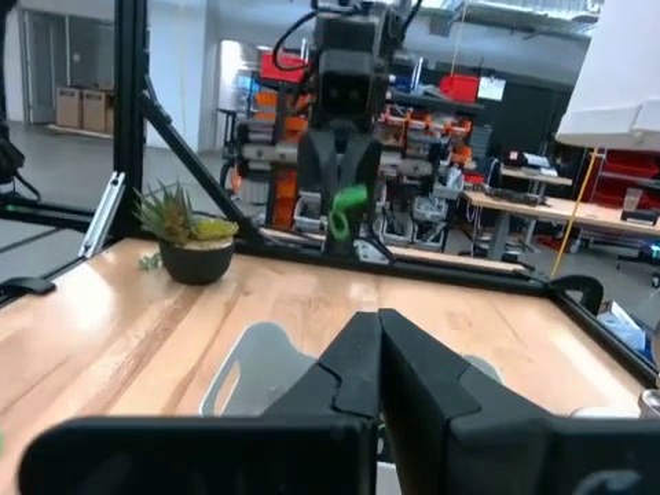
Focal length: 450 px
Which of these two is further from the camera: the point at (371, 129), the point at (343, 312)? the point at (343, 312)
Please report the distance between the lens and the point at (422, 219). around 232.9 cm
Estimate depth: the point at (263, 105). around 260.5 cm
